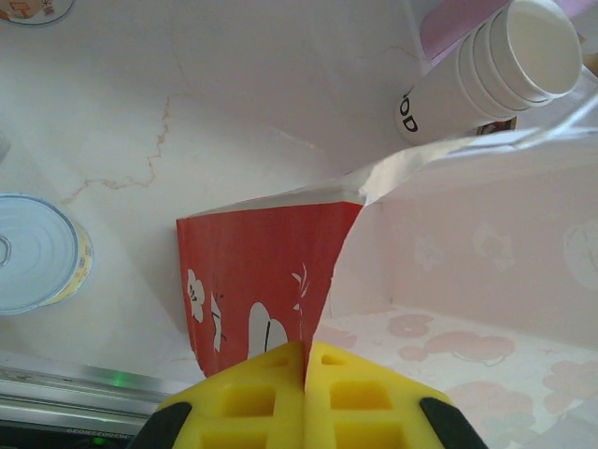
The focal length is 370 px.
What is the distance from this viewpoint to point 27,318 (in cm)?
27.1

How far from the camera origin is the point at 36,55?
295 mm

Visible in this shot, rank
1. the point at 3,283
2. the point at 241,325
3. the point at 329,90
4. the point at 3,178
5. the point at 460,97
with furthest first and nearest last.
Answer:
the point at 329,90
the point at 460,97
the point at 3,178
the point at 3,283
the point at 241,325

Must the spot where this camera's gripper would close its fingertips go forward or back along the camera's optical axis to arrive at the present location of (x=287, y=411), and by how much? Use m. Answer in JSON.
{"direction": "back", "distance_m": 0.032}

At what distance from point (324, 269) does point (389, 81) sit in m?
0.402

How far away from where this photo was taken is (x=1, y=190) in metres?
0.274

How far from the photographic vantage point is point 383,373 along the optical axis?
0.073 meters

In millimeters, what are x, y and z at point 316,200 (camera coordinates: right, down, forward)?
(4, -5, 82)

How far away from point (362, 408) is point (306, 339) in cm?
2.0

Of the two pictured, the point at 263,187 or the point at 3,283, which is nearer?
the point at 3,283

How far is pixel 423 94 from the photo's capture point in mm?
368

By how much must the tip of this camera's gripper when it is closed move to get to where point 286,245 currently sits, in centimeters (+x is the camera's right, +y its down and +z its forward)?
(-0.5, -2.9, 0.2)

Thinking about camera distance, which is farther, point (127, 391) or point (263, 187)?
point (263, 187)

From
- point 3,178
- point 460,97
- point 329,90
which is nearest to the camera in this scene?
point 3,178

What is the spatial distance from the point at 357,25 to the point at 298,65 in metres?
0.099

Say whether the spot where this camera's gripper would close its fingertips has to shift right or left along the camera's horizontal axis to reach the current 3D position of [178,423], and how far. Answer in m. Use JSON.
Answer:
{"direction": "left", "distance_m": 0.021}

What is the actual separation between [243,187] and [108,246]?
12.5 cm

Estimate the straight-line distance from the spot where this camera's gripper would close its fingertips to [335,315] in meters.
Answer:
0.262

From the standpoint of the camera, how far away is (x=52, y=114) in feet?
0.963

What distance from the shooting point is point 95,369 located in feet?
0.927

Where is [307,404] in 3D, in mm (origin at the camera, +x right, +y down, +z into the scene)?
(1, 31, 63)

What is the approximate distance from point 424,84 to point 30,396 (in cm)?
43.0

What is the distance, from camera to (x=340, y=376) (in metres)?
0.072

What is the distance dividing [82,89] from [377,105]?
293 mm

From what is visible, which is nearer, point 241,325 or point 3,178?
point 241,325

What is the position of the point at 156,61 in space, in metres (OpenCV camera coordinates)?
(-0.129, -0.147, 0.330)

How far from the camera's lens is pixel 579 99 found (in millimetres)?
512
